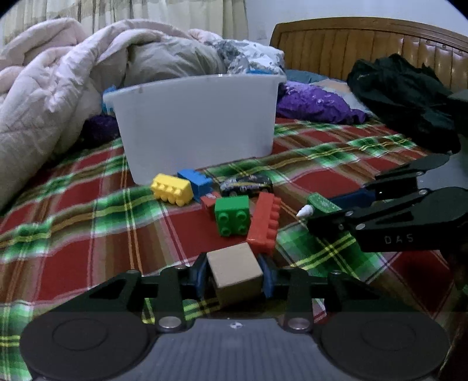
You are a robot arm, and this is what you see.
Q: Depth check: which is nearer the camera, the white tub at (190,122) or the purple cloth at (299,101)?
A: the white tub
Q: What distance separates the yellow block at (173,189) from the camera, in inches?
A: 9.6 inches
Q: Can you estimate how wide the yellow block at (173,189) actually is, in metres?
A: 0.030 metres
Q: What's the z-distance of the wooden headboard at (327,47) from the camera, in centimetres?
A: 102.1 centimetres
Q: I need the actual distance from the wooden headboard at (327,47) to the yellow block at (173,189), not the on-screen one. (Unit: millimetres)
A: 1441 millimetres
